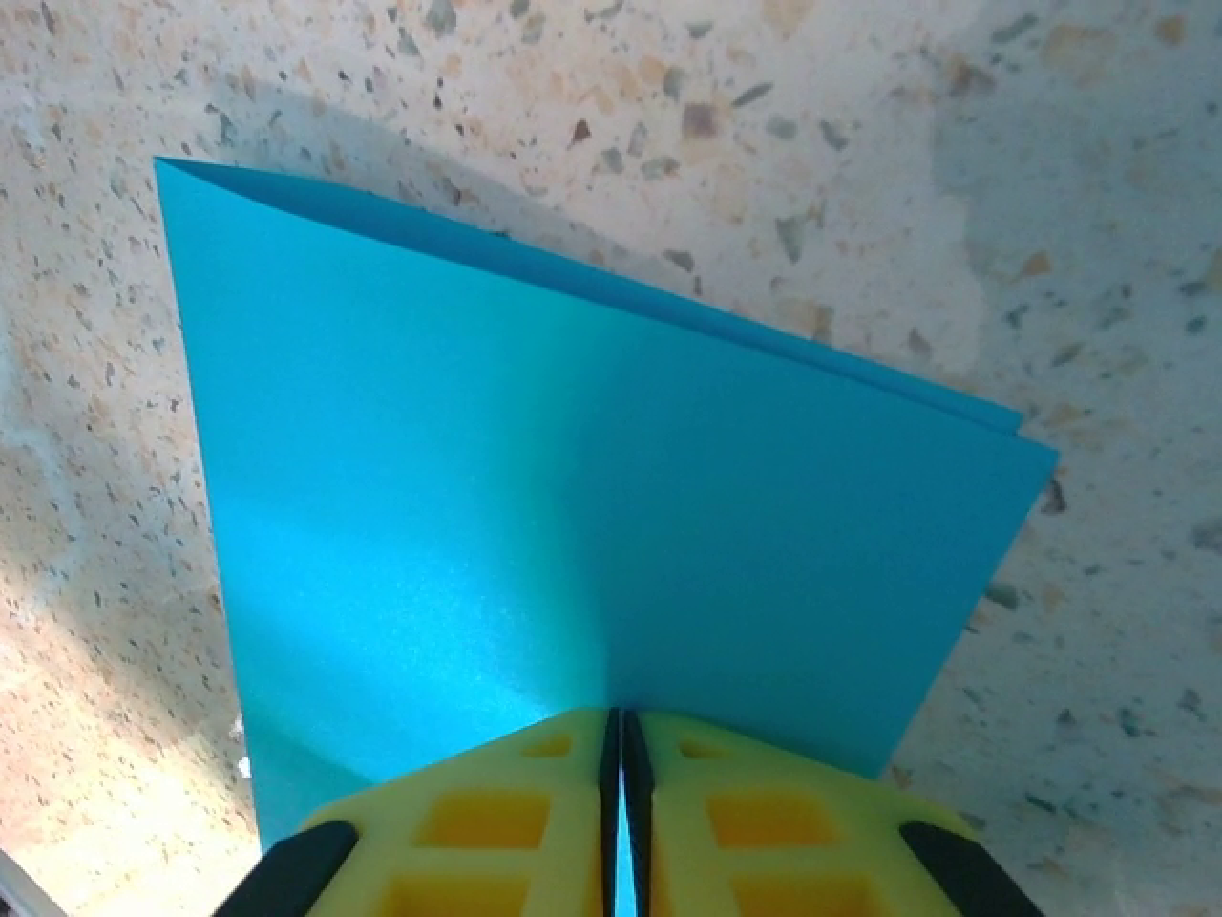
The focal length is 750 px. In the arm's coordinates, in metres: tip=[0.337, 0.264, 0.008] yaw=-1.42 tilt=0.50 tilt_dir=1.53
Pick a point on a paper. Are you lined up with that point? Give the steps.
Paper: pixel (524, 486)
Where the gripper would land: (628, 738)
Gap right in the picture ≈ -0.011 m
Gap up in the picture ≈ 0.034 m
Picture right, in the arm's axes = (cos(yaw), sin(yaw)) = (cos(-1.42), sin(-1.42)) = (0.150, -0.989)
Picture up, in the arm's axes = (-sin(yaw), cos(yaw)) = (0.989, 0.150)
Move = gap right × picture right + gap up × picture up = -0.011 × (0.150, -0.989) + 0.034 × (0.989, 0.150) = (0.032, 0.016) m
Goal = tip + move = (0.337, 0.264) + (0.032, 0.016) = (0.369, 0.280) m
Distance to move = √(0.032² + 0.016²) = 0.036 m
Lined up (within 0.02 m)? 0.036 ≥ 0.02, so no
